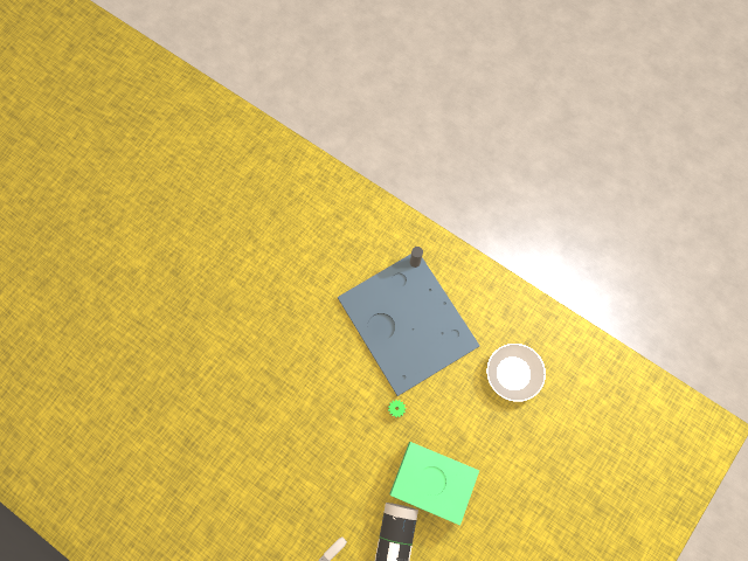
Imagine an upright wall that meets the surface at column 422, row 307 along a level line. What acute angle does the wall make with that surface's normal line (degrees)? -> ~0 deg
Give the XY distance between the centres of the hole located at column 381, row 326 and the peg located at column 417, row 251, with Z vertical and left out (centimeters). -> ~13.2 centimeters
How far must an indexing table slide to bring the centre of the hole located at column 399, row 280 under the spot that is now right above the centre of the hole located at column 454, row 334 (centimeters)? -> ~13.5 centimeters
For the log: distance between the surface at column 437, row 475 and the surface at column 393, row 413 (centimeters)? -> ~12.3 centimeters
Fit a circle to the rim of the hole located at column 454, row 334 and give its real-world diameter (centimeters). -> ~1.6 centimeters
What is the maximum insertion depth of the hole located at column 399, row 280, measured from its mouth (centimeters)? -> ~0.5 centimeters
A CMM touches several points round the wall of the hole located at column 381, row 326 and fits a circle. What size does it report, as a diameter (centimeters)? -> ~4.9 centimeters
